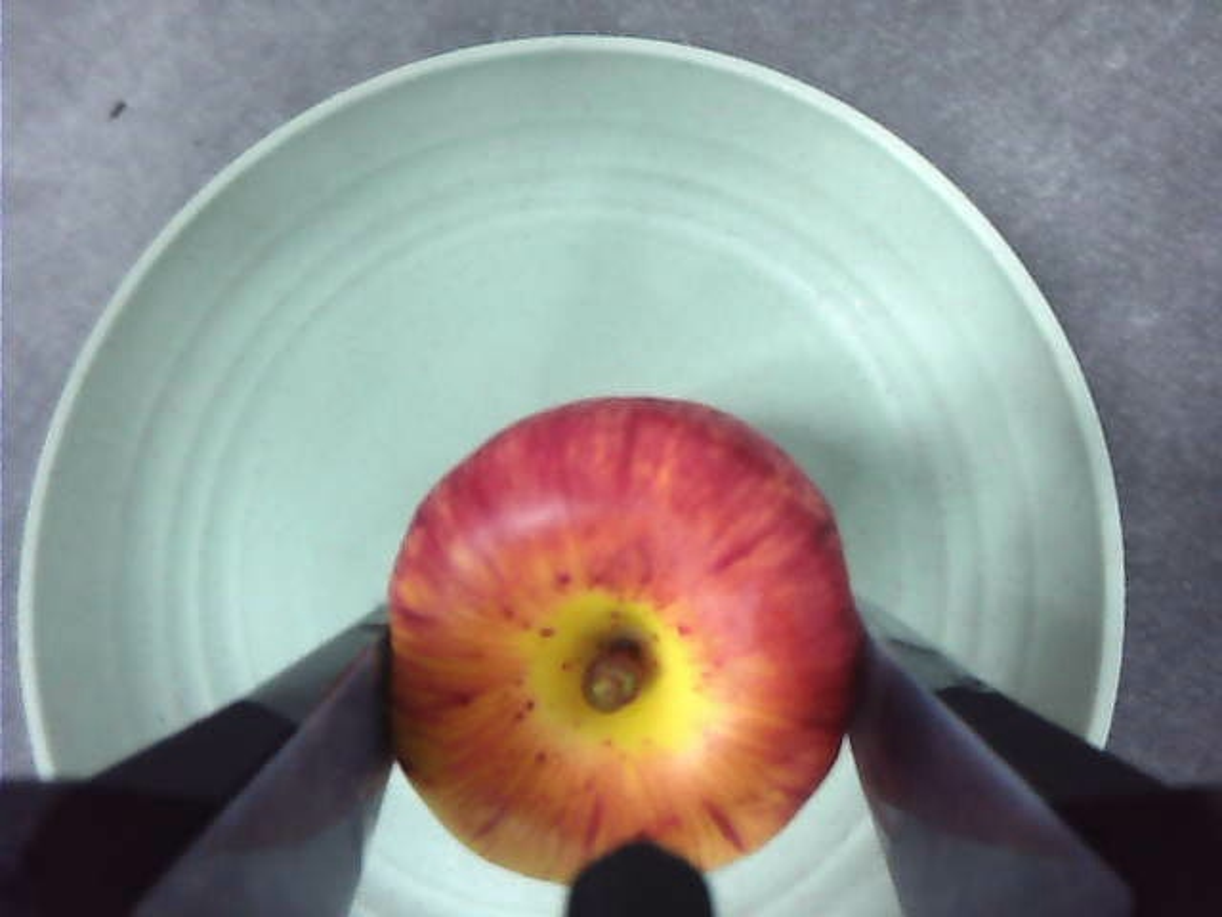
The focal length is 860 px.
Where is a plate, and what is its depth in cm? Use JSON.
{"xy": [499, 234], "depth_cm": 19.2}
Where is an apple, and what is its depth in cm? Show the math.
Pixel: (625, 629)
Opposite edges: (394, 654), (856, 617)
Size in pixels = √((856 - 394)² + (654 - 617)²) = 463 px
True size ≈ 5.9 cm
Distance = focal length × true size / size in pixels = 860 × 5.9 / 463 = 11.0 cm
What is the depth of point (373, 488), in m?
0.184
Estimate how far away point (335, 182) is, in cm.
19.0
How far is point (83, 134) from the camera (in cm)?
21.1
